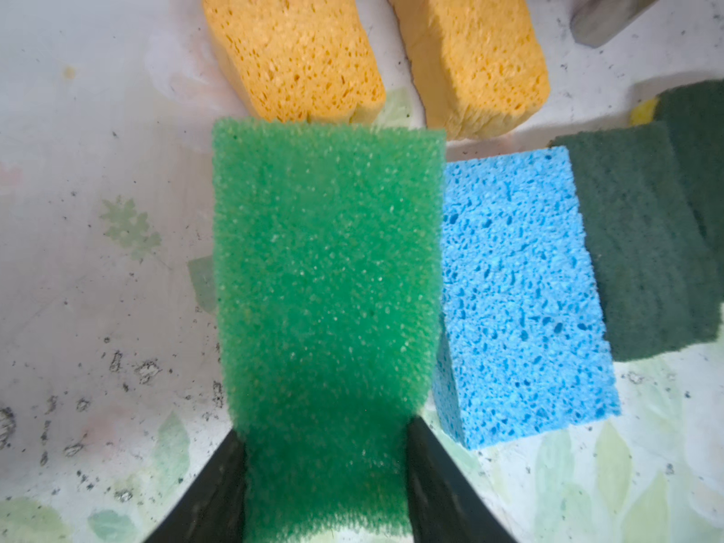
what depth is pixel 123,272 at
0.144 m
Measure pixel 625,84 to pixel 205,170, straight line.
0.254 m
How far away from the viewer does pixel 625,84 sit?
0.201 m
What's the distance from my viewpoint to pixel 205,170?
0.153 m
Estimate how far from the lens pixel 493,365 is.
0.145 m
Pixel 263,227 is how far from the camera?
0.082 m
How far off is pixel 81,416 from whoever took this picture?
0.139 m
